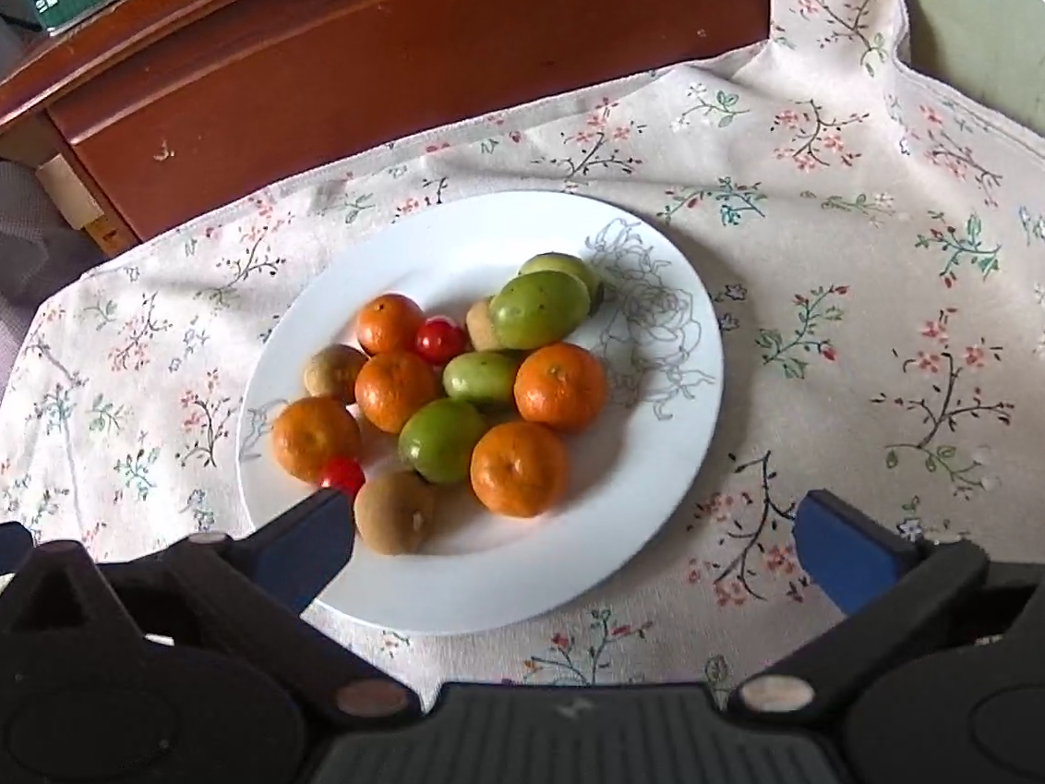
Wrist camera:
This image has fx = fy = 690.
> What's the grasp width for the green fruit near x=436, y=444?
Around 2.6cm
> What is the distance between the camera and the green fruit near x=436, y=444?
Around 23.3cm
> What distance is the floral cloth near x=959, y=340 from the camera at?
Around 24.1cm
